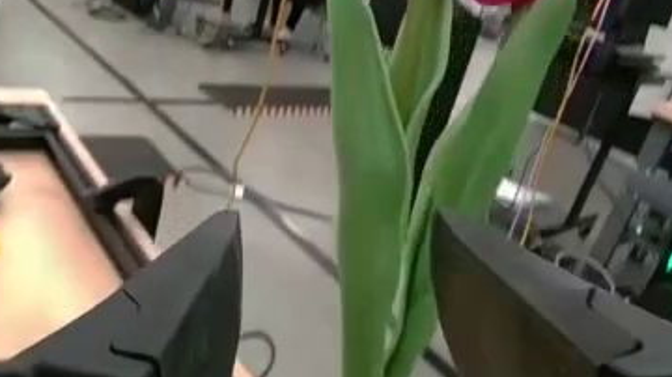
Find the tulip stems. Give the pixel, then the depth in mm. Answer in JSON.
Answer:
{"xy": [394, 208], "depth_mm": 146}

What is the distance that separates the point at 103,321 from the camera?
0.214 feet

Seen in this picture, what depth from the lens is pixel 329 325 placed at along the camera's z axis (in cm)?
198.8

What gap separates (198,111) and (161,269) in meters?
3.380

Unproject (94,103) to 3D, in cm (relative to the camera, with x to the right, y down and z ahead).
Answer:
(-125.8, -43.9, 302.1)

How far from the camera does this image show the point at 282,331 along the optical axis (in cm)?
188.1

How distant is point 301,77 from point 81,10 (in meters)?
1.870

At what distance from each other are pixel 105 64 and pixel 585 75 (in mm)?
2703

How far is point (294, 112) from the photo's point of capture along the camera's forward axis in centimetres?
384.5

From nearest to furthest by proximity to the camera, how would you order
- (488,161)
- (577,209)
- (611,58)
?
(488,161) → (611,58) → (577,209)

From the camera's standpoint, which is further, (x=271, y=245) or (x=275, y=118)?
(x=275, y=118)

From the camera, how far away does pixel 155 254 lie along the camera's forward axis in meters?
0.497

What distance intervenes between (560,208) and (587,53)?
2.745 ft

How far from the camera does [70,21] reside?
425.5 centimetres

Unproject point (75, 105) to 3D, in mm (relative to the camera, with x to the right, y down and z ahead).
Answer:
(-1316, -417, 2926)

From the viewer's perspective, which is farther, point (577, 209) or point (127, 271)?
point (577, 209)

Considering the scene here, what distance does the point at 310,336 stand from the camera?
1.897 m

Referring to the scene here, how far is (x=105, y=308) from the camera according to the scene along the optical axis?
0.224 feet
